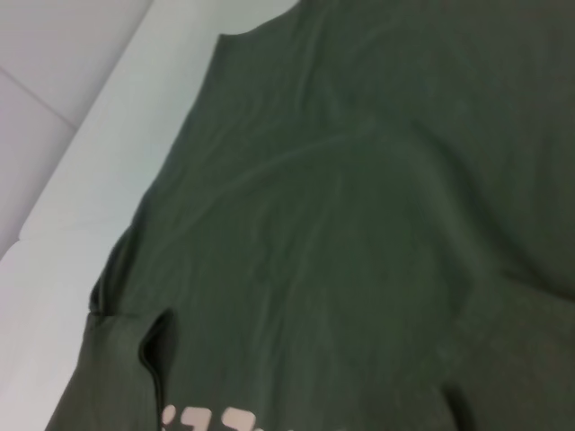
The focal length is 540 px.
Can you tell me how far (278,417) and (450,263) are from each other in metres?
0.142

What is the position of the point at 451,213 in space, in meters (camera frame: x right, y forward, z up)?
(0.099, 0.342, 0.003)

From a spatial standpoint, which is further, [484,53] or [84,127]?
[84,127]

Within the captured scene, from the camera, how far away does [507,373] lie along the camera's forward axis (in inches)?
10.44

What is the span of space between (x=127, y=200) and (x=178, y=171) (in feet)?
0.313

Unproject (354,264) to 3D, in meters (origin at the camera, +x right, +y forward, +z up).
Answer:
(0.042, 0.370, -0.032)

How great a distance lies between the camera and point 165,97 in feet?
2.558

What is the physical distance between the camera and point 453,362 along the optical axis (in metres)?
0.286

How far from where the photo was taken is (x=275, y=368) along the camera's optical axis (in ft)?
1.190

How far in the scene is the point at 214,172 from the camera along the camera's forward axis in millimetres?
565

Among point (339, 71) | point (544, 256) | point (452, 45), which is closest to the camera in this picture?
point (544, 256)

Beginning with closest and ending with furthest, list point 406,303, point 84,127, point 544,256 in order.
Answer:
point 544,256, point 406,303, point 84,127

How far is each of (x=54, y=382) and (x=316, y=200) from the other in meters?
0.324

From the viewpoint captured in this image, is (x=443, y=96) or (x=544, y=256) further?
(x=443, y=96)

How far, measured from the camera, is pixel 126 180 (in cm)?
70.6

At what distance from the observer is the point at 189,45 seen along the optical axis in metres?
0.841

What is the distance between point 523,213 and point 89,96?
87.7 cm

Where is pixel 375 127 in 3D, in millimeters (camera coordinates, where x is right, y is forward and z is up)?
(66, 440, 73)

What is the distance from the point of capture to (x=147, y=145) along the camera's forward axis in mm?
726

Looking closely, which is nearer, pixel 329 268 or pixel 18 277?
pixel 329 268

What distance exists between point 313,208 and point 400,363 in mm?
160

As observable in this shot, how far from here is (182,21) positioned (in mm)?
927
